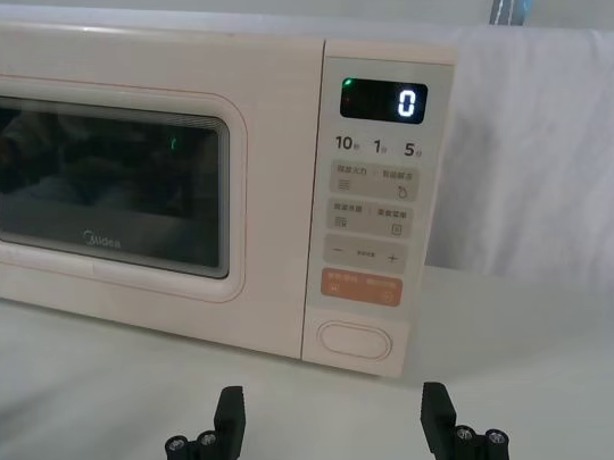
> Checking: how far is the wide cream pill-shaped button at x=355, y=340 from my camera right now?
13.5 inches
> Checking: how far is the spot at x=0, y=269 from my camera right now?
16.0 inches
> Checking: how far is the spot at x=598, y=335 from my camera right now?
17.9 inches
> Checking: how far is the spot at x=588, y=416 from my camera right now?
13.4 inches
> Checking: how far is the spot at x=492, y=346 from my camera right now?
16.7 inches
> Checking: how far is the spot at x=149, y=114 from my camera right now?
12.8 inches
> Check if the spot at x=495, y=65 is closer to camera than the spot at x=114, y=48.
no
